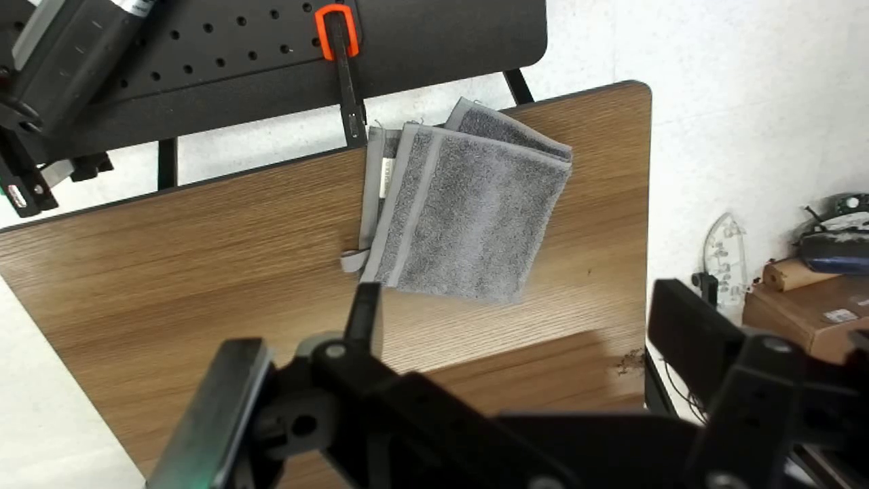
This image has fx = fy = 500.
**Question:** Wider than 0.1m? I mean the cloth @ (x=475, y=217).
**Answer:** Yes.

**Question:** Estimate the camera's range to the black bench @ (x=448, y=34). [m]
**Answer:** 0.414m.

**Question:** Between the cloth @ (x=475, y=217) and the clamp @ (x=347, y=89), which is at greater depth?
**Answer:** The cloth.

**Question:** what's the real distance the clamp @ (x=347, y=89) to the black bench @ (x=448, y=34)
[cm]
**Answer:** 9.9cm.

